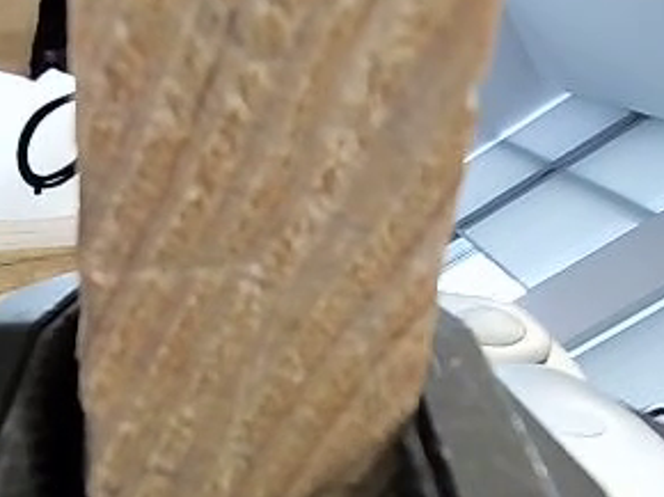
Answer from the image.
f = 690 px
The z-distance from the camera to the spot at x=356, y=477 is 0.06 meters.
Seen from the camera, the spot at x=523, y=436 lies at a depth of 0.06 meters.
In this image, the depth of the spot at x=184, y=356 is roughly 0.06 meters.
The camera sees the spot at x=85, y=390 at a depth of 0.06 meters.
